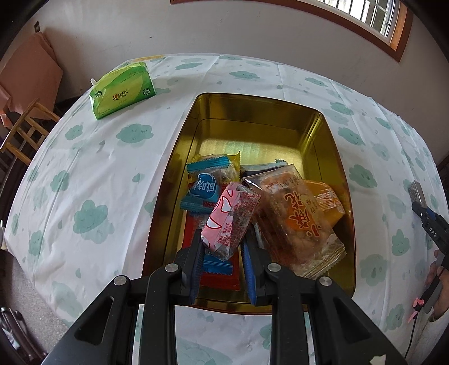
Out of the pink snack @ (223, 231) and the green tissue pack @ (126, 85), which is the smaller object in actual size? -> The pink snack.
In the photo, is the pink snack @ (223, 231) right or left of the green tissue pack @ (126, 85)? -> Right.
Relative to where the green tissue pack @ (126, 85) is, is the pink snack @ (223, 231) closer to the lens or farther from it? -> Closer.
Answer down or up: on screen, which way is the green tissue pack @ (126, 85) from the pink snack @ (223, 231)? -> Up.
